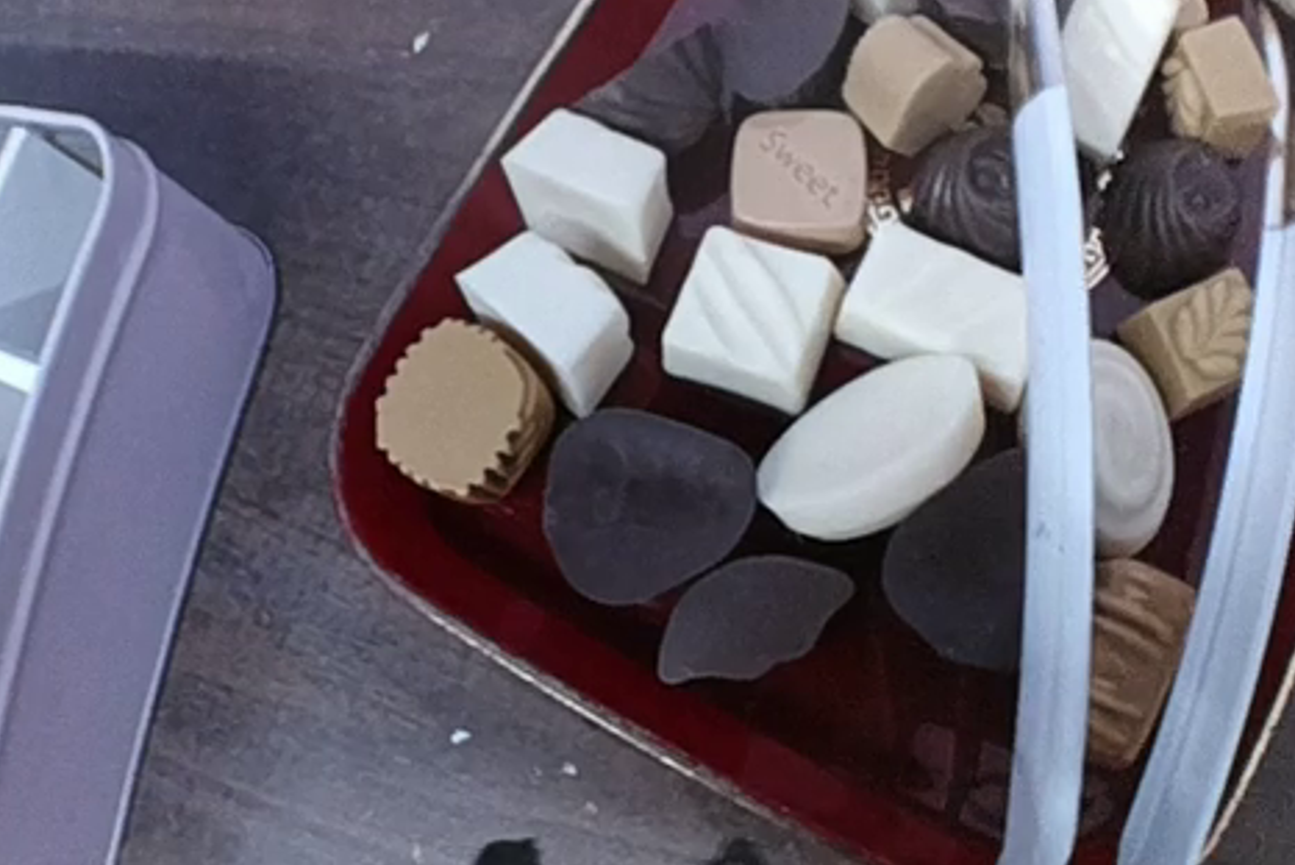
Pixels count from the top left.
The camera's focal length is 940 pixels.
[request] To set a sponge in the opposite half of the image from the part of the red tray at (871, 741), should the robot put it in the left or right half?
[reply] left
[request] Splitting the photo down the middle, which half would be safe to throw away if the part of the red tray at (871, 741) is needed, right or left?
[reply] left
